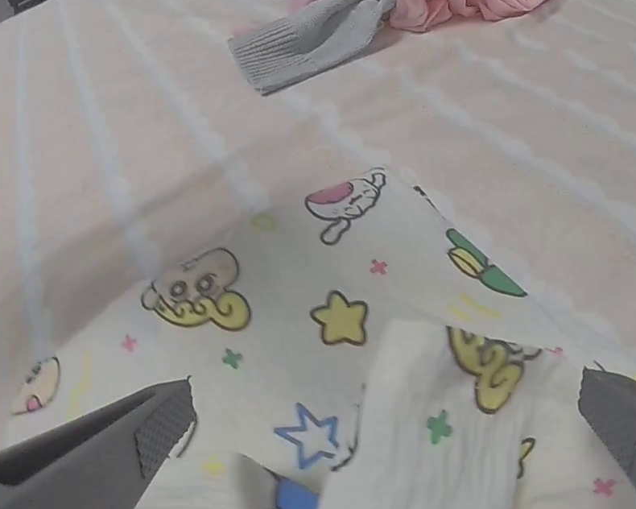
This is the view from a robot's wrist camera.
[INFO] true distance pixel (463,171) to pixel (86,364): 23 centimeters
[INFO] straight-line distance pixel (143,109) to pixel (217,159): 12 centimeters
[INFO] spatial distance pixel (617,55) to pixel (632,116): 11 centimeters
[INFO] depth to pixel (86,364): 17 centimeters
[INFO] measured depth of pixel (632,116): 26 centimeters
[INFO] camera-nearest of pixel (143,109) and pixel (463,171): pixel (463,171)
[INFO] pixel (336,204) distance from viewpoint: 20 centimeters
